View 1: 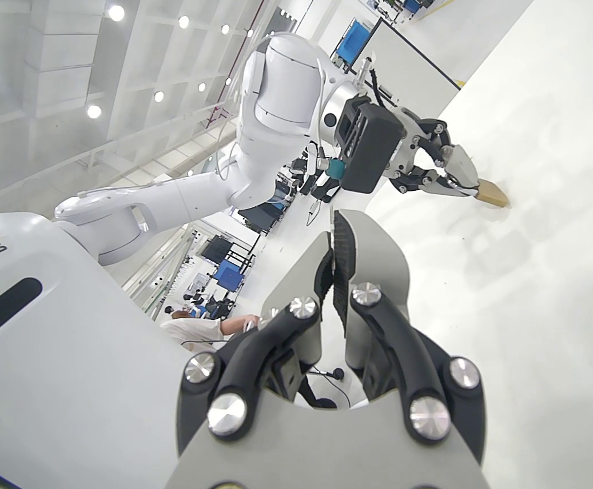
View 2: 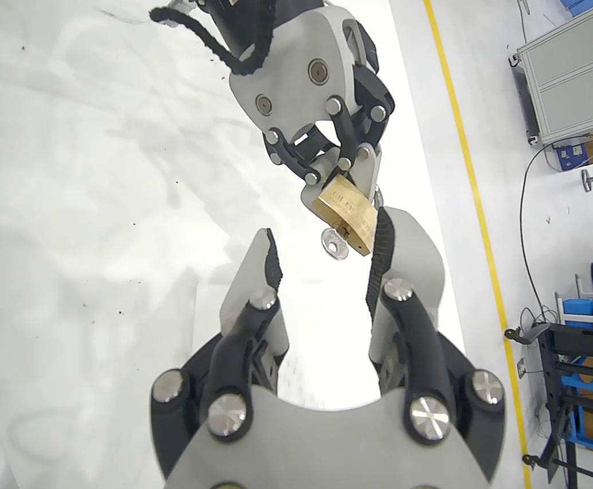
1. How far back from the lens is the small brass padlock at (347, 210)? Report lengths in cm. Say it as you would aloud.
Sixteen centimetres
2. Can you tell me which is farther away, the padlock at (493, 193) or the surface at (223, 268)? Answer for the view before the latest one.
The surface at (223, 268)
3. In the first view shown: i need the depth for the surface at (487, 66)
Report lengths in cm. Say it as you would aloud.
Forty-four centimetres
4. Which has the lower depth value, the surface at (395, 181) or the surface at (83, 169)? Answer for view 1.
The surface at (395, 181)
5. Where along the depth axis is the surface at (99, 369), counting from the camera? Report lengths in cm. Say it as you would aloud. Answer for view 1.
Thirty-two centimetres
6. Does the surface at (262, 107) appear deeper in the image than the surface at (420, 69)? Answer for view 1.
No
